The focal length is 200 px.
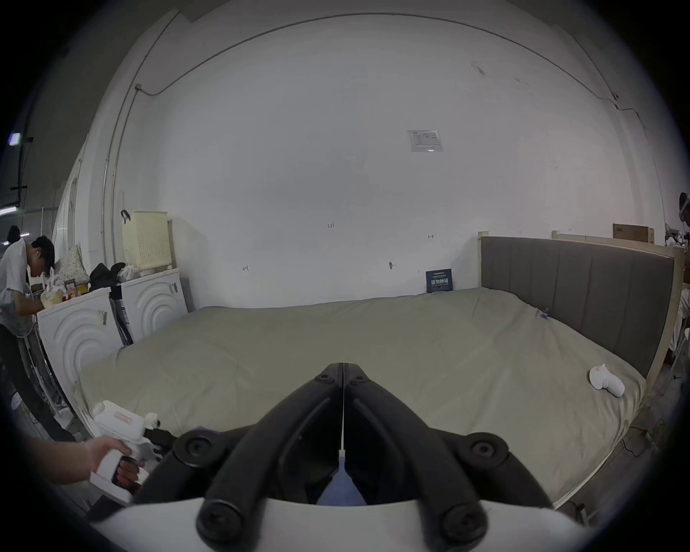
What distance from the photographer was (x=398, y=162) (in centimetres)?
111.8

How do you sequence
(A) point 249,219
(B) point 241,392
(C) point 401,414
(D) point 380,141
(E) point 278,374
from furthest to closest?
(A) point 249,219 > (D) point 380,141 > (E) point 278,374 > (B) point 241,392 > (C) point 401,414

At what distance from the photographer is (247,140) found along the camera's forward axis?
46.10 inches

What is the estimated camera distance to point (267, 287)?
1.333m

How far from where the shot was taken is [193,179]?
4.111 ft

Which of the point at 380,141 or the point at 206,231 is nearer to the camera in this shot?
the point at 380,141

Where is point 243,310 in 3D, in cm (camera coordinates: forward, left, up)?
(125.2, 67.9, -22.9)

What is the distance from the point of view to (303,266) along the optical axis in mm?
1285

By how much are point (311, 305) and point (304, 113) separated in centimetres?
131.5

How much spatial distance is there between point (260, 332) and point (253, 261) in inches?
25.48

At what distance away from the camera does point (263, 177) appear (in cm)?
121.1

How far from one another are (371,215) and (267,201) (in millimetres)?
690

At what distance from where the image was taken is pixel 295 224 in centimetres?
124.6

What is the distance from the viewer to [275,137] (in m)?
1.153

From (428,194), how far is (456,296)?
64.0cm

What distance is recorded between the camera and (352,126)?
1.097 m

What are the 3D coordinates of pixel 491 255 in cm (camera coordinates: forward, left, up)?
(96.9, -83.3, 11.9)

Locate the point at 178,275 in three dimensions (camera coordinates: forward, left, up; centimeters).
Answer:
(125.2, 130.2, 0.6)

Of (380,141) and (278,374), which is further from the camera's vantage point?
(380,141)

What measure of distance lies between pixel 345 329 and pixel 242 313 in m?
0.750

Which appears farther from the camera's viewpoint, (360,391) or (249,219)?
(249,219)

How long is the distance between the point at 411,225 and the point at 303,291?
31.62 inches

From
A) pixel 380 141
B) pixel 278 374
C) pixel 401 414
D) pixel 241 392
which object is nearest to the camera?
pixel 401 414
